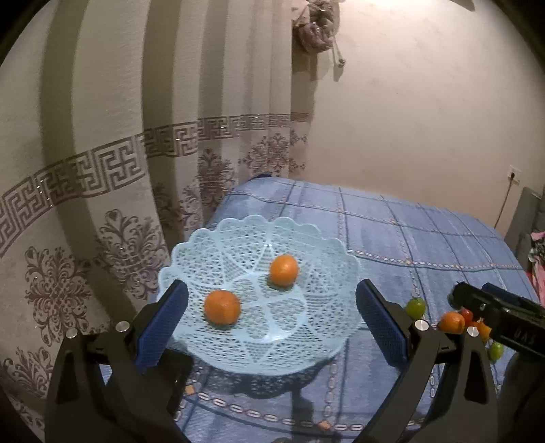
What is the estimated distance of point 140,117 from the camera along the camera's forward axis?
0.175 meters

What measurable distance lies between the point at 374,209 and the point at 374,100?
810 mm

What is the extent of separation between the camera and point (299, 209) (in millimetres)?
424

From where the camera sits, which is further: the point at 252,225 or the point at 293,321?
the point at 252,225

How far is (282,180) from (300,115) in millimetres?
634

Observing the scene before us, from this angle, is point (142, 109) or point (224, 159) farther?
point (224, 159)

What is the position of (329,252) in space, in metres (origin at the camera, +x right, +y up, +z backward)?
(0.076, -0.037, -0.260)

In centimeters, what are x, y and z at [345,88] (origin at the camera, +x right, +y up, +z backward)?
(39.9, 72.4, -89.6)

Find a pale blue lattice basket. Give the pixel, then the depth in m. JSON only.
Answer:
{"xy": [306, 341], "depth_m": 0.184}

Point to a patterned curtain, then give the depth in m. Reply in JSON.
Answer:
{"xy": [102, 170], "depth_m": 0.156}

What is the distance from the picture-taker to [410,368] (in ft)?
0.141

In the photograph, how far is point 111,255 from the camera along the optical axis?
0.200 meters

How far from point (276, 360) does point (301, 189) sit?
0.422 metres

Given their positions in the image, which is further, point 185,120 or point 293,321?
point 185,120

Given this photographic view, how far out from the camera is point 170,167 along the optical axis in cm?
28.3

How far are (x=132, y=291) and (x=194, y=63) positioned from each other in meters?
0.336

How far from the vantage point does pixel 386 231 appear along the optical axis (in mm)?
373

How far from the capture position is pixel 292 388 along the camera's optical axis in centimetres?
15.1

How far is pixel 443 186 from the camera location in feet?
3.010
